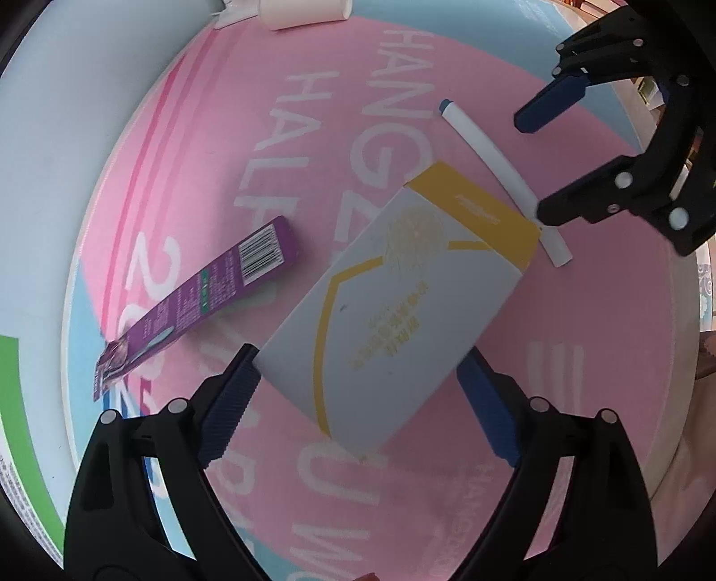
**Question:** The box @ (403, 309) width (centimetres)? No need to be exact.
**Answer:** Close to 6 centimetres.

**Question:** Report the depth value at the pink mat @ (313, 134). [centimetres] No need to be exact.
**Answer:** Maybe 16 centimetres.

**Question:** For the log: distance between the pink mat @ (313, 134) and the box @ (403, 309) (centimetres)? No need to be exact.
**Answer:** It's about 13 centimetres.

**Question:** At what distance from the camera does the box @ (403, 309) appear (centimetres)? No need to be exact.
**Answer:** Roughly 10 centimetres from the viewpoint.

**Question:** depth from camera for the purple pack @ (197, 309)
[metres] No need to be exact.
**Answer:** The purple pack @ (197, 309) sits about 0.13 metres away.

